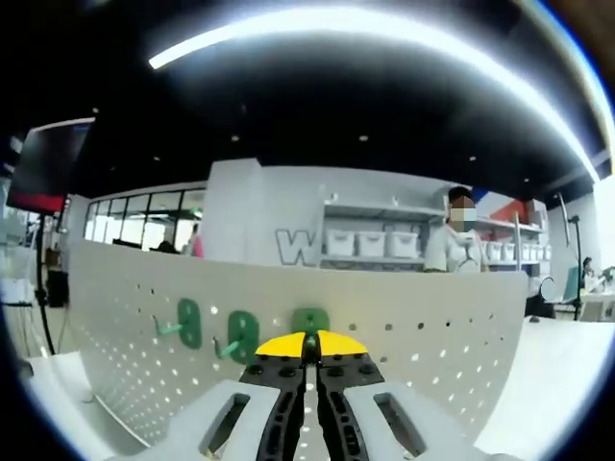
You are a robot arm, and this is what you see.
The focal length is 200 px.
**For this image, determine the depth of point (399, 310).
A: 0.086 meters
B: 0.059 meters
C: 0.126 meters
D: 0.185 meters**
C

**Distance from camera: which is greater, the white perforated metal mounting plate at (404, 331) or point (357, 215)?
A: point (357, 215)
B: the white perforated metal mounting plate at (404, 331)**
A

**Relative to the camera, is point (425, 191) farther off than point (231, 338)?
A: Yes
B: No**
A

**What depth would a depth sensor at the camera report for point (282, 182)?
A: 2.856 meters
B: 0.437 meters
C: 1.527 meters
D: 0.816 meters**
A

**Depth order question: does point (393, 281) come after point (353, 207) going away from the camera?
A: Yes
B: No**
B

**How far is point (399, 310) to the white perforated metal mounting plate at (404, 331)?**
0.017 meters

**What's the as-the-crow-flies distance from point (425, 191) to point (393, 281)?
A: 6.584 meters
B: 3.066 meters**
B

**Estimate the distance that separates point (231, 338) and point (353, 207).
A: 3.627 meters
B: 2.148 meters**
B

